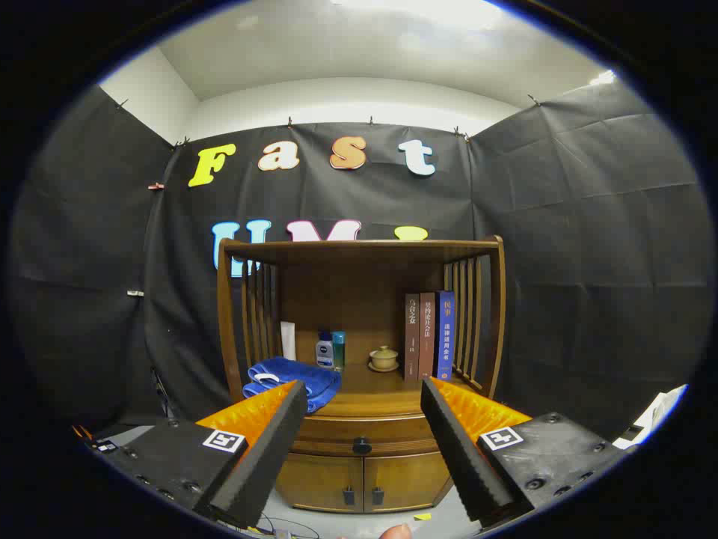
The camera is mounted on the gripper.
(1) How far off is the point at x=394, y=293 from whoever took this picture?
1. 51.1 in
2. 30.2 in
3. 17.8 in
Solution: 2
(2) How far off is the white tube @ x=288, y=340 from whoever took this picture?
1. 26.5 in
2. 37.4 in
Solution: 1
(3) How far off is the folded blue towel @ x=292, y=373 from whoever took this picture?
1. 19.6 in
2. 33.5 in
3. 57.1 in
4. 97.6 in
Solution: 1
